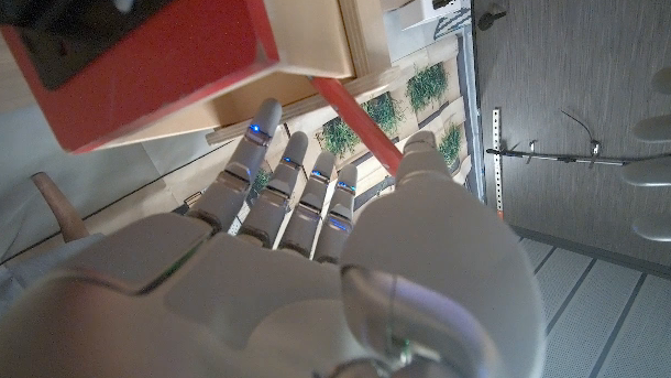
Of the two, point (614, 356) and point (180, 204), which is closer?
point (180, 204)

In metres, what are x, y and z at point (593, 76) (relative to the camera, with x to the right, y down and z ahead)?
(1.375, -0.551, 1.341)

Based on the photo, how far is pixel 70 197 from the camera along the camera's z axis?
36.7 centimetres

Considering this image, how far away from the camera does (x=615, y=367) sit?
1.11 meters

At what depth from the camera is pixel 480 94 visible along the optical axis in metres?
1.84

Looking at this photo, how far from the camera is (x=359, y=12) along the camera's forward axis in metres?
0.14

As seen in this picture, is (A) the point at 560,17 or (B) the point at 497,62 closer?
(A) the point at 560,17

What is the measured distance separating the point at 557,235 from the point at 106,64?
245.5 cm

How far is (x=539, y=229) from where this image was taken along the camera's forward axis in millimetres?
1900

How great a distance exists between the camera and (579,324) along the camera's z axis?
1303mm

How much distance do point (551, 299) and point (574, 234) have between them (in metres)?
0.55

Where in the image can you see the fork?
(358, 127)

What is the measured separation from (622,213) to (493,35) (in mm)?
1251

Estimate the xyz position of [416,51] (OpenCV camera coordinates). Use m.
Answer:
(0.224, -0.352, 0.690)

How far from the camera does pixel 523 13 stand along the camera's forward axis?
1.46 m

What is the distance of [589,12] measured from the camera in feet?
4.16

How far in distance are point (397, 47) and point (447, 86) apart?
0.26m

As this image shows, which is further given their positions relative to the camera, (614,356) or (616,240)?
(616,240)
